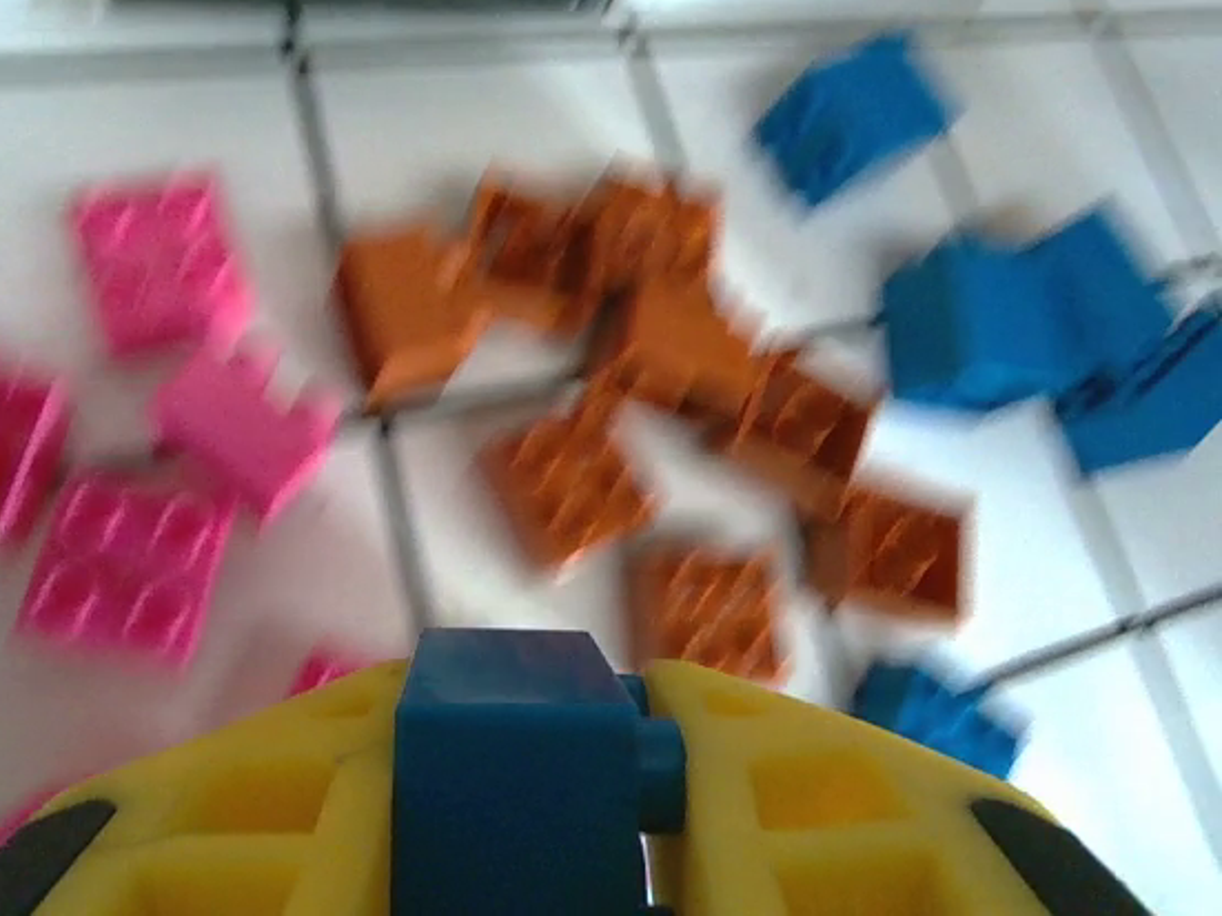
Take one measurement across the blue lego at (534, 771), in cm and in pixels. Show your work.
Actual size ≈ 2.4 cm
Opposite edges: (393, 771), (679, 771)
Size in the image = 679 − 393 = 286 px
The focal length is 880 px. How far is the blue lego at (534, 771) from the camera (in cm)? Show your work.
Depth = focal length × actual size ÷ size in the image = 880 × 2.4 ÷ 286 = 7.4 cm
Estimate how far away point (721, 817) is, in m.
0.06
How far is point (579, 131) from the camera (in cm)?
24.6
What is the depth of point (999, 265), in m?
0.23
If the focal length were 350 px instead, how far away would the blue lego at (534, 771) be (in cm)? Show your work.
Depth = focal length × actual size ÷ size in the image = 350 × 2.4 ÷ 286 = 2.9 cm
